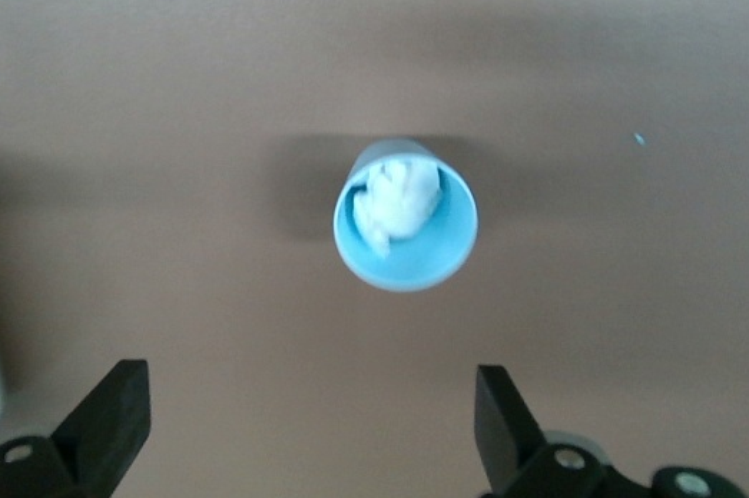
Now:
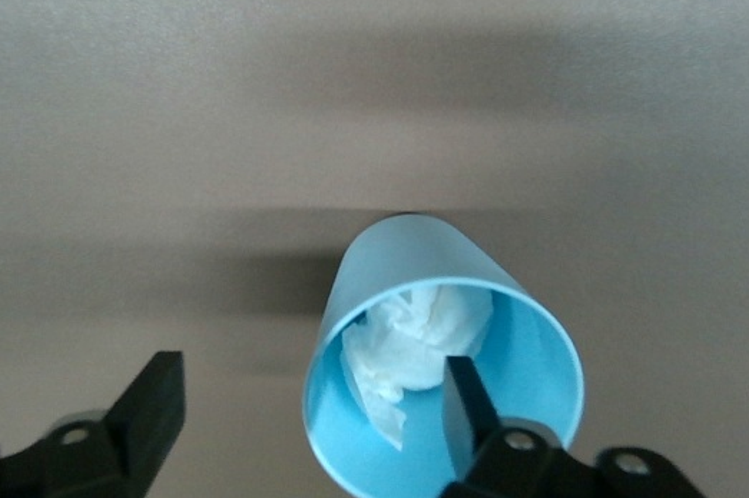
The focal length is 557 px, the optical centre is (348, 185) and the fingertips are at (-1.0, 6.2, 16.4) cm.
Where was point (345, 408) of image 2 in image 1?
[357, 240]
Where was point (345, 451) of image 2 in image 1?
[359, 258]
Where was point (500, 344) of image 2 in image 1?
[444, 208]
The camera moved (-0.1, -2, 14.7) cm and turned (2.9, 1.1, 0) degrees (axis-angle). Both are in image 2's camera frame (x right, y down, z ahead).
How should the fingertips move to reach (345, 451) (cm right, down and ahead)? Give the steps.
Same point in image 1: (359, 258)
Lens distortion: small
Without the rotation = (359, 258) rotated by (-2.9, -1.1, 0) degrees = (348, 287)
Disparity in y = 287 - 451 = -164 px
Pixels from centre = 287 - 185 = 102 px
Depth = (focal length * move down - pixels from centre * move ahead) / disparity = (557 * (-2) - 102 * 14.7) / (-164) = (-1114 - 1499.4) / (-164) = -2613.4 / (-164) = 15.9 cm
Right of the camera = (x - centre x) * depth / focal length = (345 - 348) * 15.9 / 557 = -0.1 cm
Down from the camera = (y - centre y) * depth / focal length = (451 - 185) * 15.9 / 557 = 7.6 cm
Offset = (right, down, depth) - fingertips = (-0.1, 7.6, 15.9) - (-1.0, 6.2, 16.4) = (0.9, 1.4, -0.5) cm
Is that point where the fingertips would close? maybe
